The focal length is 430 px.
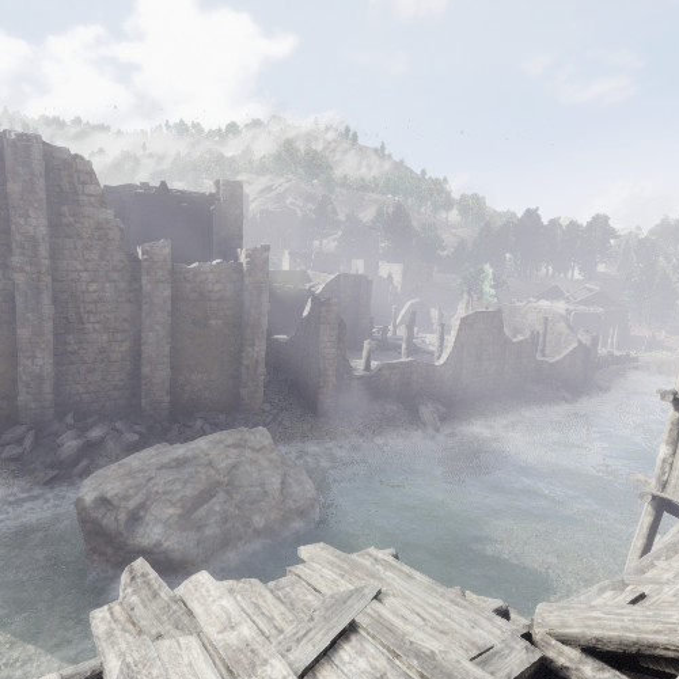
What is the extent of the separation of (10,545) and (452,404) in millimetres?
27255

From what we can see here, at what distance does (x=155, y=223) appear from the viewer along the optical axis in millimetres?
28587

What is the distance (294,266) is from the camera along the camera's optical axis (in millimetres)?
62522

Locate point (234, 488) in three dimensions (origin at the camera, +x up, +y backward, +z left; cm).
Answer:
(-530, -1534, 379)

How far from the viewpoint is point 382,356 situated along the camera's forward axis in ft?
124

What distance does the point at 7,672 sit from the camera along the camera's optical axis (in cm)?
969

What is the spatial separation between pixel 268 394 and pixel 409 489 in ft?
36.7

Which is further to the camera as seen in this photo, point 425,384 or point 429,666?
point 425,384

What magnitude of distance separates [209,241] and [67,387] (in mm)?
14032

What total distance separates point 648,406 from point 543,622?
42.5 m

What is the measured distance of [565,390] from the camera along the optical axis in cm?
4001

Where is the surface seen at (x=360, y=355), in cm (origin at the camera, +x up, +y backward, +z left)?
(-135, -3781, -172)

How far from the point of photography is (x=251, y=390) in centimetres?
2355

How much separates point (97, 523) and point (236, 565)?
4.58 m

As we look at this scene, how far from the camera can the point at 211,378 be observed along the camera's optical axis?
22719 mm

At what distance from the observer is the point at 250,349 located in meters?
23.1

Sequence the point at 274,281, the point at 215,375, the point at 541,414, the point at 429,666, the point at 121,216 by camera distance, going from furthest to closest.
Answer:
the point at 274,281 → the point at 541,414 → the point at 121,216 → the point at 215,375 → the point at 429,666

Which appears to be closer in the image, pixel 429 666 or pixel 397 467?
pixel 429 666

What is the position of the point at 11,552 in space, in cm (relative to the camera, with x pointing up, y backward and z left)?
(-680, -1338, 1052)

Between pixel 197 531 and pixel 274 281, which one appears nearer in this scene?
pixel 197 531

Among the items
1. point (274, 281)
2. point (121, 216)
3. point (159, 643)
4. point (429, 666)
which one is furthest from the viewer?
point (274, 281)

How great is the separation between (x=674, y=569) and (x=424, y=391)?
2525 centimetres

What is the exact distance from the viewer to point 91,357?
19718mm
